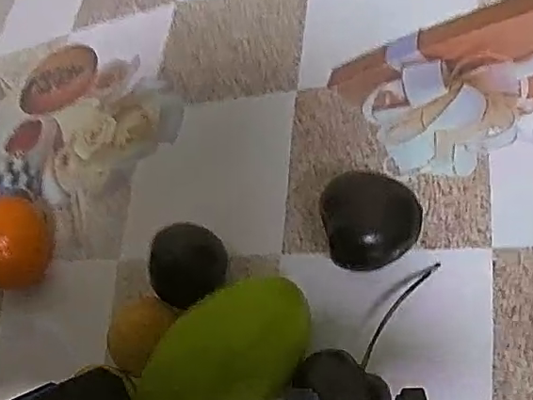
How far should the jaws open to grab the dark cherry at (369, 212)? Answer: Roughly 2.8 centimeters.
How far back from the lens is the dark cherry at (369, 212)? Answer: Close to 15.8 centimeters.
